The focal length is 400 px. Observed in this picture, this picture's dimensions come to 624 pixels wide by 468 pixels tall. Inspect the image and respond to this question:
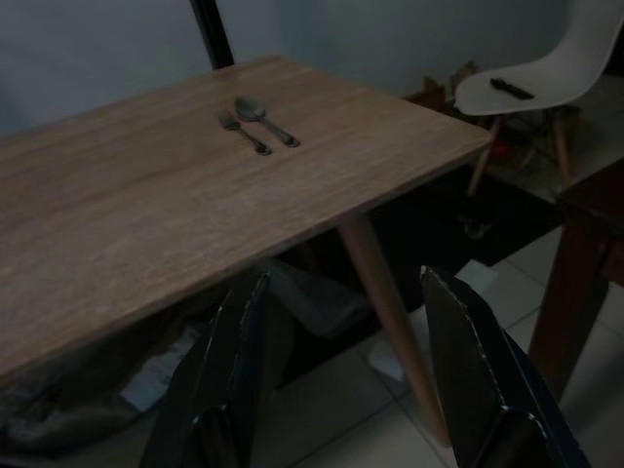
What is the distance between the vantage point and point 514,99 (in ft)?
3.687

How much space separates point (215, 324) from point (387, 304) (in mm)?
499

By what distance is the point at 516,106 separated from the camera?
3.589ft

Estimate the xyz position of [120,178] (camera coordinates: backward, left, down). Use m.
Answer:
(-0.501, 0.249, -0.067)

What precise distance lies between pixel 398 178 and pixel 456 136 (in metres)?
0.097

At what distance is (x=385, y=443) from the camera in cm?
83.0

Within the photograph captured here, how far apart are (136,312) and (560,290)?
387 millimetres

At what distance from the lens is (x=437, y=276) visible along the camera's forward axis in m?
0.099

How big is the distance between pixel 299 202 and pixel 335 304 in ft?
2.266

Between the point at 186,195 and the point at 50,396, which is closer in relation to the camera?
the point at 186,195

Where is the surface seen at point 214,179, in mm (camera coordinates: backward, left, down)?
(-445, 113, -58)

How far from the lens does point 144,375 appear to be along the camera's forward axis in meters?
0.614

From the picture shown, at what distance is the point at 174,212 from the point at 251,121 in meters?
0.222

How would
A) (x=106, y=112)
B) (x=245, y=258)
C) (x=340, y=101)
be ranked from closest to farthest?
(x=245, y=258)
(x=340, y=101)
(x=106, y=112)

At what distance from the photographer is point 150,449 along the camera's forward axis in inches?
2.40

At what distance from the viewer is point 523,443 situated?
0.064 metres

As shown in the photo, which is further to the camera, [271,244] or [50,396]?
[50,396]

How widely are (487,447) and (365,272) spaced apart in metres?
0.453

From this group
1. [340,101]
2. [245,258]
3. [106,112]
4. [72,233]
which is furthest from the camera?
[106,112]

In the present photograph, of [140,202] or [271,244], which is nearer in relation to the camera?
[271,244]

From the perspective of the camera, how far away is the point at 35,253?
1.304 feet

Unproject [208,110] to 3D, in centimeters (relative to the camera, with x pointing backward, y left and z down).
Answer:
(-65.6, 17.8, -20.1)

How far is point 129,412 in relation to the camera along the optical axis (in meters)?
0.617
